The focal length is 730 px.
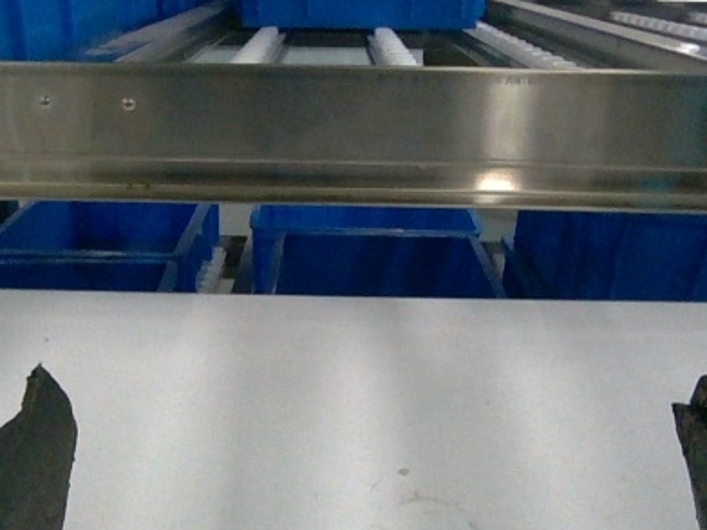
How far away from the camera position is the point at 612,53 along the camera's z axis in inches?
31.05

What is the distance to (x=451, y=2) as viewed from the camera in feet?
3.07

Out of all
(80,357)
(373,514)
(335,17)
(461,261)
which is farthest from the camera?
(461,261)

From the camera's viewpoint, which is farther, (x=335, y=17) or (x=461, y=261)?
(x=461, y=261)

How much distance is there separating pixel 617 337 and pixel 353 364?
200 mm

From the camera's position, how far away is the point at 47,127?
0.49m

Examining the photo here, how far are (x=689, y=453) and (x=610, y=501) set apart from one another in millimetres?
344

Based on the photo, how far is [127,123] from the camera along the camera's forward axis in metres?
0.49

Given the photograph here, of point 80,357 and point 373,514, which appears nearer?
point 373,514

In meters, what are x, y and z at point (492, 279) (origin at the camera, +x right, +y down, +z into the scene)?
(0.203, 0.021, 1.089)

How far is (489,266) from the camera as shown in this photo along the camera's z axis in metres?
1.13

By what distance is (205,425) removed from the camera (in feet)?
1.48

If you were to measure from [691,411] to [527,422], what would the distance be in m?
0.38

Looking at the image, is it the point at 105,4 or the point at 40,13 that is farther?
the point at 105,4

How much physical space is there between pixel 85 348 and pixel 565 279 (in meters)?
0.63

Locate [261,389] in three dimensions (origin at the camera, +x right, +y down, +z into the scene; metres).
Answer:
(-0.061, 0.082, 0.483)

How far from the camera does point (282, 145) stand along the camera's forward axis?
1.674ft

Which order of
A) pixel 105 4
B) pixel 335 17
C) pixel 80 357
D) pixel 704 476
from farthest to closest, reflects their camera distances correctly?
pixel 335 17
pixel 105 4
pixel 80 357
pixel 704 476

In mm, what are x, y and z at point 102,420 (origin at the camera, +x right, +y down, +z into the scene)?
(-157, 97, 450)

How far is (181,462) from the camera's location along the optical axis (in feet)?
1.39

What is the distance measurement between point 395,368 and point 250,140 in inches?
7.38

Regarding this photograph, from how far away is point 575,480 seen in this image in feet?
1.40

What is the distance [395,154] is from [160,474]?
0.862ft
